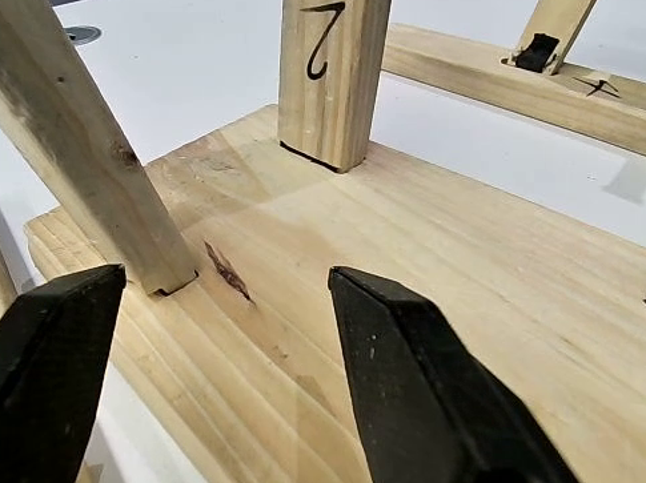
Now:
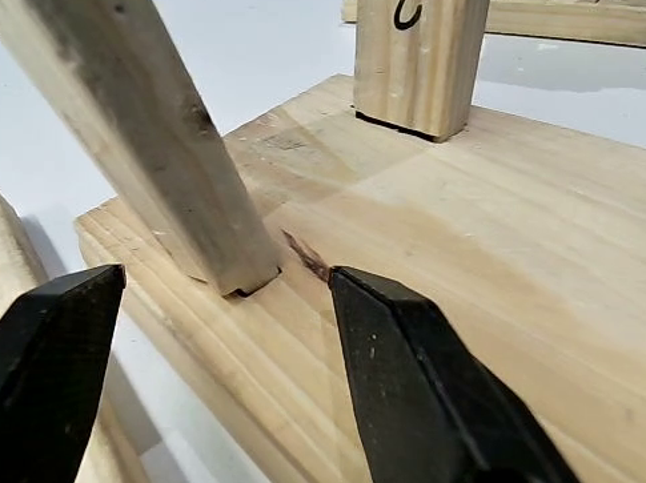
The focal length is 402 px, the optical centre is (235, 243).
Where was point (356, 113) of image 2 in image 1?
[280, 142]
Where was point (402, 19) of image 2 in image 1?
[313, 71]
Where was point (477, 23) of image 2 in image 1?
[370, 82]
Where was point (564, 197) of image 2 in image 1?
[421, 224]
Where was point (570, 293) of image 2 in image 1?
hidden
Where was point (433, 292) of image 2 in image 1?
[306, 289]
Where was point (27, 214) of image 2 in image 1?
out of view
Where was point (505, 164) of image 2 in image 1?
[386, 194]
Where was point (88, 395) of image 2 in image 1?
on the gripper
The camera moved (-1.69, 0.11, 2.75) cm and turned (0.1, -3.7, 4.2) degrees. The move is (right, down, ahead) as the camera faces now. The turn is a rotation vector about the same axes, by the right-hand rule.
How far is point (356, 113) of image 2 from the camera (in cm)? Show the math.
Same point in image 1: (280, 142)
Lens distortion: small
Corrected for the turn = (280, 142) rotated by (-0.1, 3.7, -4.2) degrees = (299, 138)
Parallax in x = 299 − 356 = -57 px
Pixels from centre = 299 − 235 = 64 px
Depth = (focal length × move right − pixels from centre × move ahead) ÷ parallax = (402 × (-1.69) − 64 × 2.75) ÷ (-57) = (-679.38 − 176) ÷ (-57) = -855.38 ÷ (-57) = 15.0 cm
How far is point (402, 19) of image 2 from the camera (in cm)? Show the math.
Same point in image 1: (313, 71)
Lens distortion: small
Corrected for the turn = (313, 71) rotated by (-0.1, 3.7, -4.2) degrees = (327, 63)
Parallax in x = 327 − 402 = -75 px
Pixels from centre = 327 − 235 = 92 px
Depth = (focal length × move right − pixels from centre × move ahead) ÷ parallax = (402 × (-1.69) − 92 × 2.75) ÷ (-75) = (-679.38 − 253) ÷ (-75) = -932.38 ÷ (-75) = 12.4 cm
